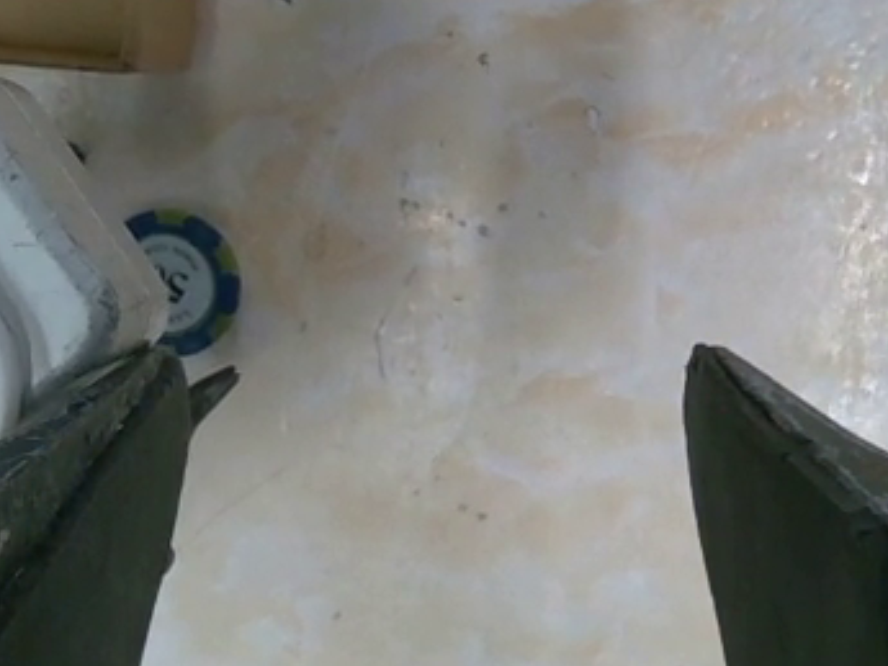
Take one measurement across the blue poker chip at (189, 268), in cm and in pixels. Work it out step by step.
Actual size ≈ 3.7 cm
Edge pixels: (172, 212), (213, 345)
Size in pixels = √((213 − 172)² + (345 − 212)²) = 139 px
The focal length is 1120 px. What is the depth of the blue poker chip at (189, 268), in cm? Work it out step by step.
Distance = focal length × actual size / size in pixels = 1120 × 3.7 / 139 = 29.8 cm
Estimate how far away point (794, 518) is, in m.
0.103
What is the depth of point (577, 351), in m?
0.284
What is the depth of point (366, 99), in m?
0.283
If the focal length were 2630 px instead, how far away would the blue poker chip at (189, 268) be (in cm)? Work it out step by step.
Distance = focal length × actual size / size in pixels = 2630 × 3.7 / 139 = 70.0 cm
